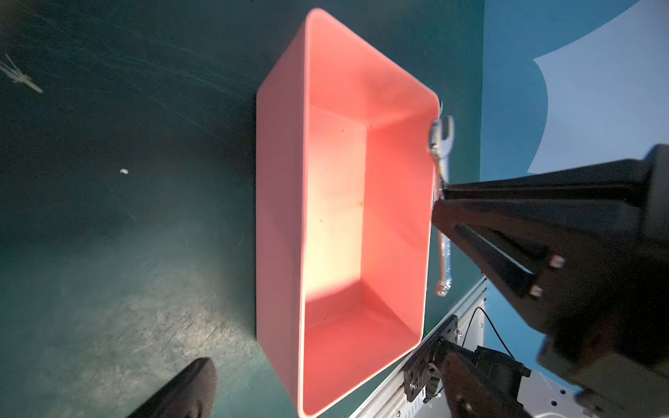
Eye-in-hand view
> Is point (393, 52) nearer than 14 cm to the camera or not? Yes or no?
No
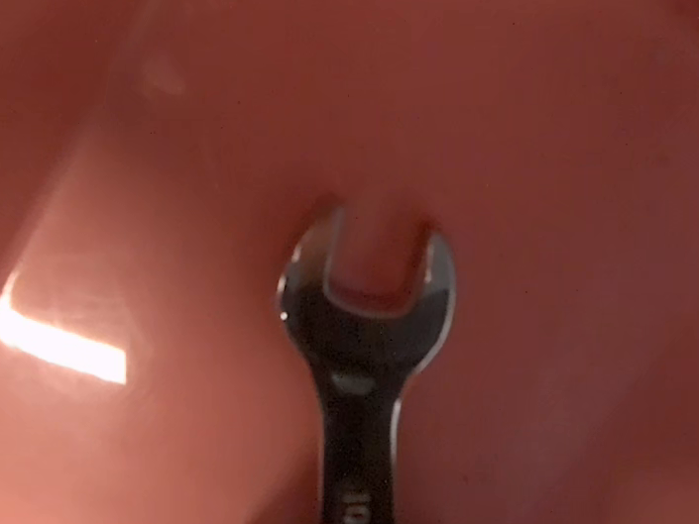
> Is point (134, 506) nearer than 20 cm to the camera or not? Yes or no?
Yes
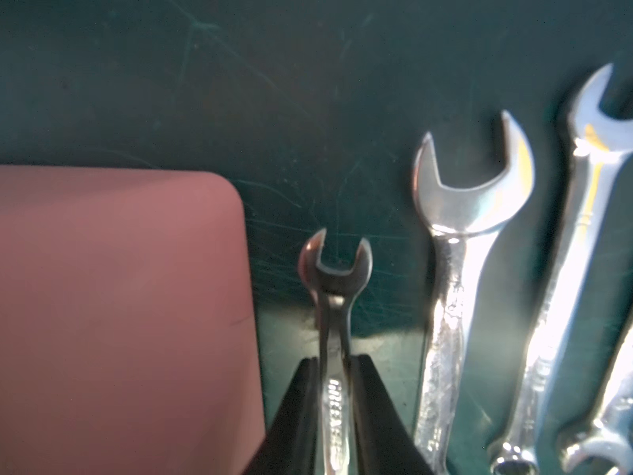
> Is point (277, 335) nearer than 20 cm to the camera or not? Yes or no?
Yes
